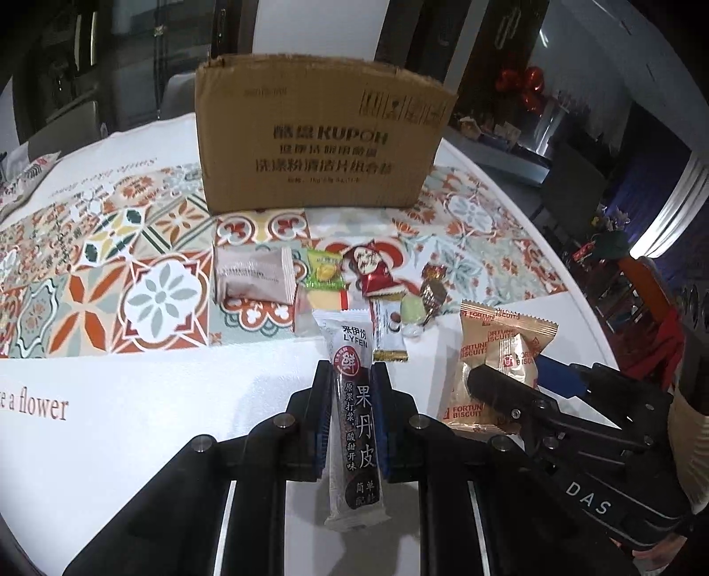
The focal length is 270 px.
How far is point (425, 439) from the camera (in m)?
0.072
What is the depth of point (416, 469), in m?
0.066
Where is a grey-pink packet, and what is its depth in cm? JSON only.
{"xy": [253, 275], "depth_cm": 18.4}
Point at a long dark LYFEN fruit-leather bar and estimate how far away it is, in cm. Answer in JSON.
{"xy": [355, 412], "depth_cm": 11.1}
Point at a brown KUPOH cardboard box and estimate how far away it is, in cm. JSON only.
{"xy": [319, 138], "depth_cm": 20.3}
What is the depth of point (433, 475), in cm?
5.8
